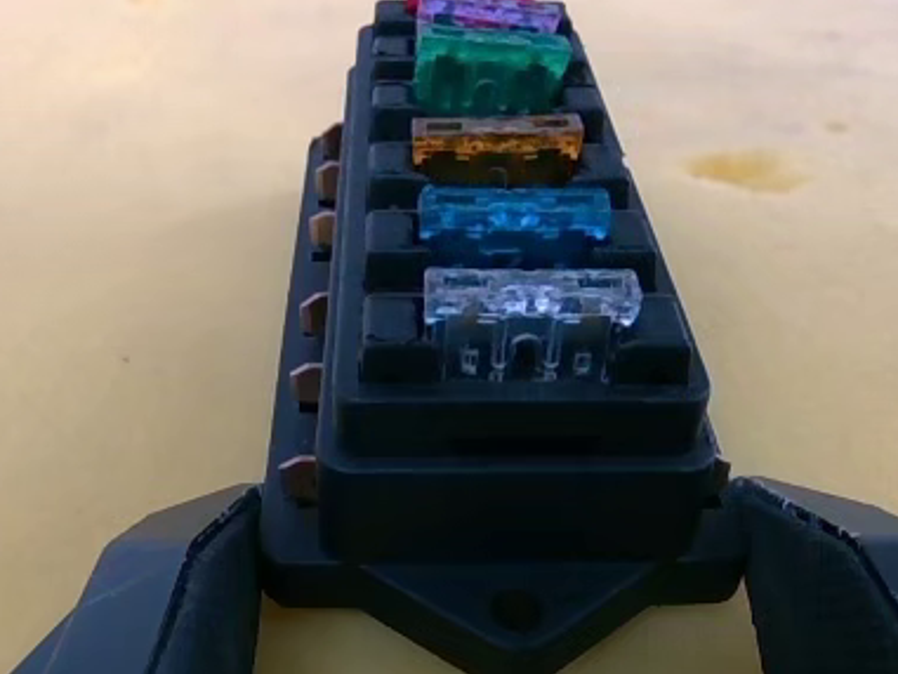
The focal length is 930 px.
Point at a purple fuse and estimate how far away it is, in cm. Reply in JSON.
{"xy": [446, 8], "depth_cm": 14.2}
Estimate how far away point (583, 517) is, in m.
0.09
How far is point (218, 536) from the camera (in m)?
0.08
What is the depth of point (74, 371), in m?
0.13
